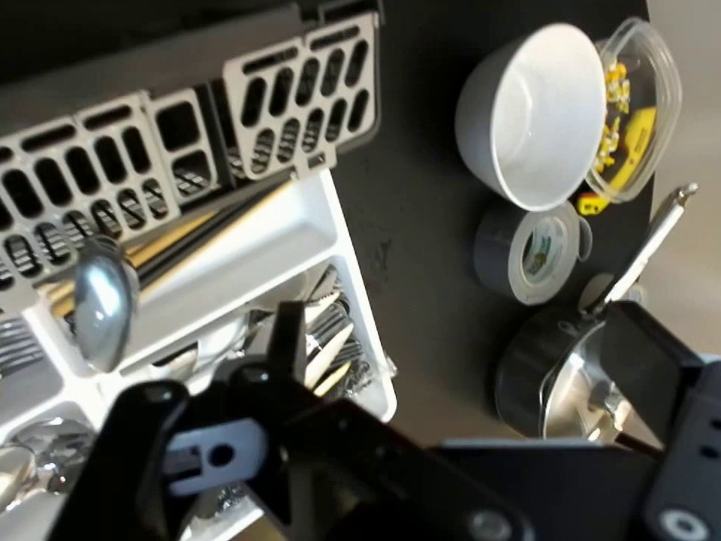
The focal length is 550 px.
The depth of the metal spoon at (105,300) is 23.2 cm.
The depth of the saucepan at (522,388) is 67.6 cm.
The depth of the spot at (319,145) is 30.8 cm.
